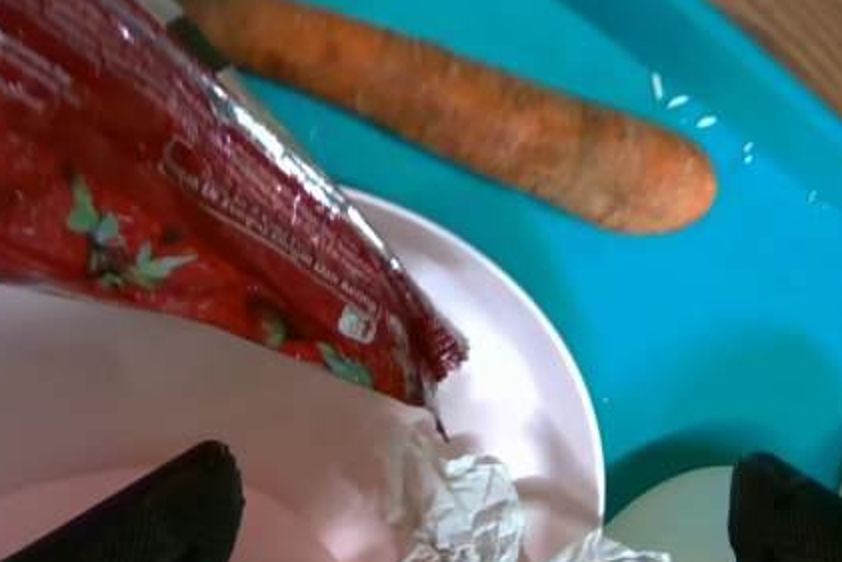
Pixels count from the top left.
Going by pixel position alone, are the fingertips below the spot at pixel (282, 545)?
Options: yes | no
no
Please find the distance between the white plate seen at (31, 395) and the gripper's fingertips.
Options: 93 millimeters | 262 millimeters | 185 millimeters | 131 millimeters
93 millimeters
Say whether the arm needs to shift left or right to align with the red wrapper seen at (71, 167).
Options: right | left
left
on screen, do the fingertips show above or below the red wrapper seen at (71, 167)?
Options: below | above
below
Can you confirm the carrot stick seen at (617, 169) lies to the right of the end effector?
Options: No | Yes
Yes
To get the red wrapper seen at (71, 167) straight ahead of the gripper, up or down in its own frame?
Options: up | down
up
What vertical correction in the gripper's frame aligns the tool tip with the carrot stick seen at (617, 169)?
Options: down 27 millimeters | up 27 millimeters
up 27 millimeters
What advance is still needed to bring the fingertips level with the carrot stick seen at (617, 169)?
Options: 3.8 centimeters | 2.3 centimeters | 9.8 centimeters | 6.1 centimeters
6.1 centimeters
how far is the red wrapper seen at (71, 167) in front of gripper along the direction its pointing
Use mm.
13 millimeters
